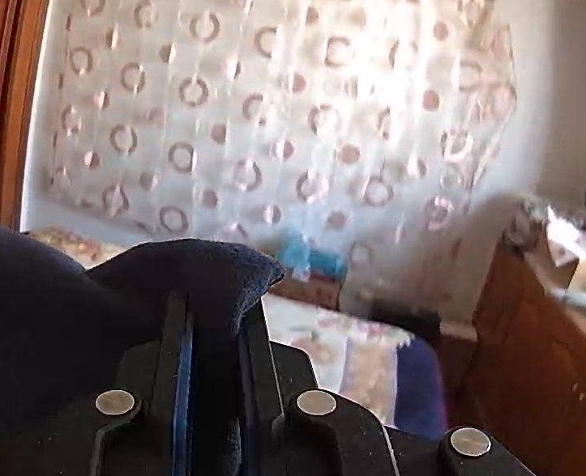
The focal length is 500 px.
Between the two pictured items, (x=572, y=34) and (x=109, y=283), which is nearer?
(x=109, y=283)

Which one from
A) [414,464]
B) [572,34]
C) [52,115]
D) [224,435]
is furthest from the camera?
[52,115]

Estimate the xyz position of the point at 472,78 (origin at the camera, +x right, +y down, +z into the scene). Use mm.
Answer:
(832, -688, 2128)

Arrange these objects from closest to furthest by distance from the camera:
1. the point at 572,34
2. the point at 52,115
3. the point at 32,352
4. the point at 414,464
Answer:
the point at 414,464, the point at 32,352, the point at 572,34, the point at 52,115

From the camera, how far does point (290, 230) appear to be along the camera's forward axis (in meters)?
2.396

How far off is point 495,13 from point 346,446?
2418 mm

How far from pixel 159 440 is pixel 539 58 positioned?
97.17 inches

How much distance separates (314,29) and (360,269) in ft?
3.673

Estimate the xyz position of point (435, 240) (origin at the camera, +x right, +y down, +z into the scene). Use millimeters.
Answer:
(664, 19, 2312)

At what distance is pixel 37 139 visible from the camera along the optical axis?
2.407m

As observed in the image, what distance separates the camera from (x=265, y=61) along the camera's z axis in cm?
220.9

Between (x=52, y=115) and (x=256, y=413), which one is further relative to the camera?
(x=52, y=115)

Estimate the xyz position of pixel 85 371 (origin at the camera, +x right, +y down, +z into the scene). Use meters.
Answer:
(-0.053, 0.037, 0.124)

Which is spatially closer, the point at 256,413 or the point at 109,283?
the point at 256,413

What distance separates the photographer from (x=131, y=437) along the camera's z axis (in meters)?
0.075

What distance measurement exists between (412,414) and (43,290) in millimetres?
1277

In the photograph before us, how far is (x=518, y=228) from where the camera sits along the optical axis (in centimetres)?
210.2

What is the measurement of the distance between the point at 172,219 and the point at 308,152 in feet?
2.412

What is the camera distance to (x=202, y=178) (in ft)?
7.784

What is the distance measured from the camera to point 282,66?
2.209m

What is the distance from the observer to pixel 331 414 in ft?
0.265

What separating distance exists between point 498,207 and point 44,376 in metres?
2.371

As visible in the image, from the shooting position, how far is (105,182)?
95.52 inches
